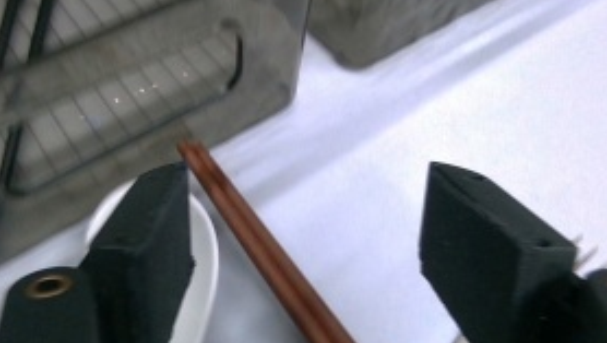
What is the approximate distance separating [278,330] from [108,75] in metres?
0.094

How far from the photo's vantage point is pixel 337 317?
146mm

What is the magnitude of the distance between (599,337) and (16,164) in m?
0.183

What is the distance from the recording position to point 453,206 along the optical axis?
0.089 metres

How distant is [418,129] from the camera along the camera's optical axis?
0.678 ft

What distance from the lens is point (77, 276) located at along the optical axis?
66 mm

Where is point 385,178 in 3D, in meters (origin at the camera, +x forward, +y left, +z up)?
(0.191, -0.032, -0.003)

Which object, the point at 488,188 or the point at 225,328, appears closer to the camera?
the point at 488,188

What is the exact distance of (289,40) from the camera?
168 millimetres

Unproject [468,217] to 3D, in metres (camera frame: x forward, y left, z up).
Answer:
(0.085, -0.028, -0.008)

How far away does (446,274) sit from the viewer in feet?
0.305

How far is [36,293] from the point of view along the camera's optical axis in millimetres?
62

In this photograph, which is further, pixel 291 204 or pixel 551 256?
pixel 291 204

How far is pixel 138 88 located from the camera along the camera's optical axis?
19.8 cm

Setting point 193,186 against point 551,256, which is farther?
point 193,186

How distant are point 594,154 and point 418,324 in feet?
0.380

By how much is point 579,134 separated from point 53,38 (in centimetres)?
24.0

